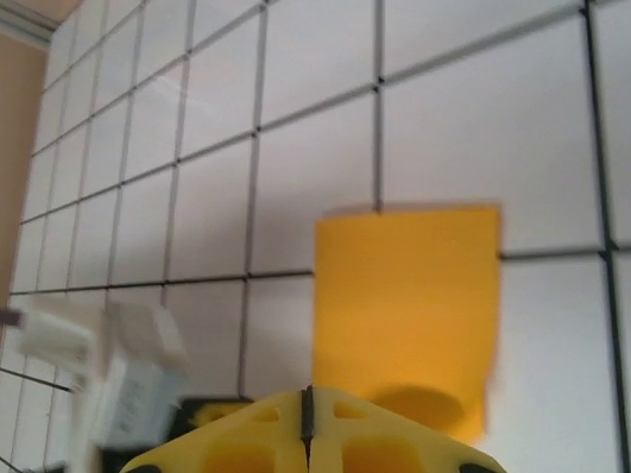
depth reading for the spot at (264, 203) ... 302 mm
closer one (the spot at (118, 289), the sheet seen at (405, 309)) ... the sheet seen at (405, 309)
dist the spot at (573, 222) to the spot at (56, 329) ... 200 mm
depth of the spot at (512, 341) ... 187 mm
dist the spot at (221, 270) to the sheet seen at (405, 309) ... 146 mm
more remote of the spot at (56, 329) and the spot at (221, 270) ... the spot at (221, 270)
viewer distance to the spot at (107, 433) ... 160 mm
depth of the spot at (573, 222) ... 181 mm
